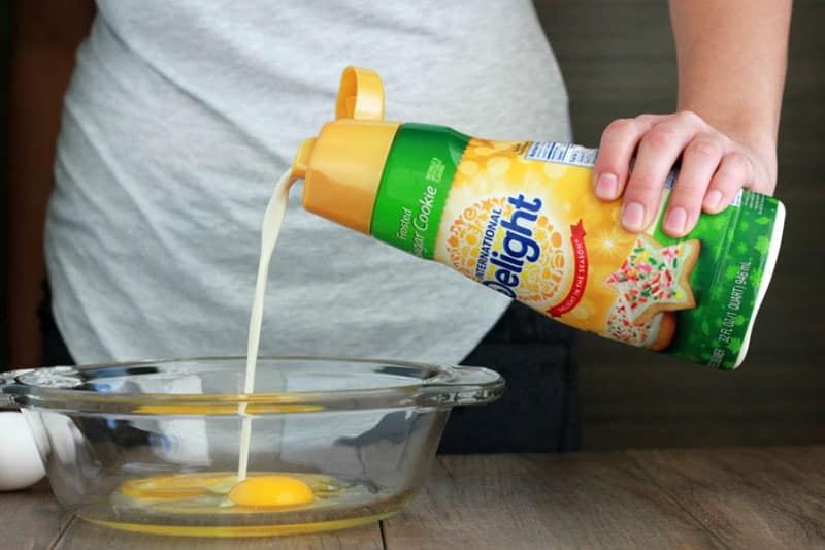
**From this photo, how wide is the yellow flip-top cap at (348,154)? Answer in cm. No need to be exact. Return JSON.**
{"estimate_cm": 4}

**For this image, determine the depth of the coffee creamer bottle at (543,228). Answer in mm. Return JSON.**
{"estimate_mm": 825}

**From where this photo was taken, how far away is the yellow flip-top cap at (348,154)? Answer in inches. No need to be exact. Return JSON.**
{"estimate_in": 33}

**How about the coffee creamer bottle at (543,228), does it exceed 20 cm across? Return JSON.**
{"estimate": false}

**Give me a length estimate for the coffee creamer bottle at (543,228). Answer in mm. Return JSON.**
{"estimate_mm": 234}

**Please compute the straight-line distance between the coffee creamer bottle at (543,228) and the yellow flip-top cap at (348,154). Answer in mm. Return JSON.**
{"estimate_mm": 104}

